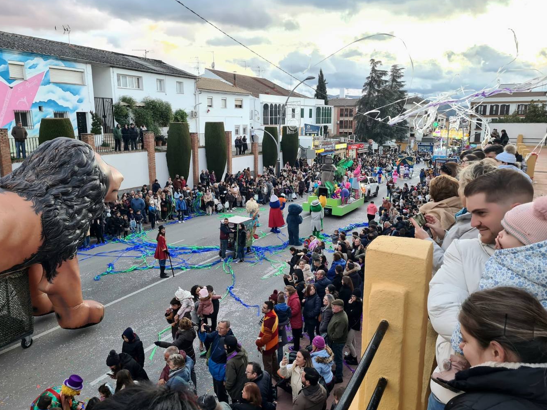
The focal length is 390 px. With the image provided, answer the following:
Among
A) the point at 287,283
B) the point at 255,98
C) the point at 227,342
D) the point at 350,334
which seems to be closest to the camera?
the point at 227,342

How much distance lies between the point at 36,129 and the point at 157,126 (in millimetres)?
8489

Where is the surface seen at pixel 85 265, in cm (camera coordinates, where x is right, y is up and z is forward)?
(-606, -196, 1265)

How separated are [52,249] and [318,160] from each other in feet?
99.8

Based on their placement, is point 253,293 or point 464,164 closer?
point 464,164

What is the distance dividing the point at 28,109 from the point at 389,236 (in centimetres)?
2394

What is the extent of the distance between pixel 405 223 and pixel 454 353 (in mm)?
8448

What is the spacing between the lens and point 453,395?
2044mm

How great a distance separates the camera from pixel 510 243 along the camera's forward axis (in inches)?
86.0

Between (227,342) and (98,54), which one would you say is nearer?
(227,342)

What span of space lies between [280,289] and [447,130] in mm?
21524

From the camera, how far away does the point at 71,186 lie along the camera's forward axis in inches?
326

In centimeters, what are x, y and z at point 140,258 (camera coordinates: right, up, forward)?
(-452, -184, 1333)

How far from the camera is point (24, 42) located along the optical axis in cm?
2242

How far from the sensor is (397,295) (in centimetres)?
240

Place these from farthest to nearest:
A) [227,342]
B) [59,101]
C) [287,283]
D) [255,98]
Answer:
[255,98] → [59,101] → [287,283] → [227,342]

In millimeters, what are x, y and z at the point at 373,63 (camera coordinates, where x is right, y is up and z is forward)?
(14328, 20184, 56192)

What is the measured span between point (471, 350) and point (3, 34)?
28.3m

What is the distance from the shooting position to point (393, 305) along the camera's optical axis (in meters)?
2.42

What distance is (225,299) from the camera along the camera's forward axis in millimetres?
10384

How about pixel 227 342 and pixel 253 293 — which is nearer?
pixel 227 342

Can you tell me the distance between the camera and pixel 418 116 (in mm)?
13850

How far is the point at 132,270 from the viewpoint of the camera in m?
12.3
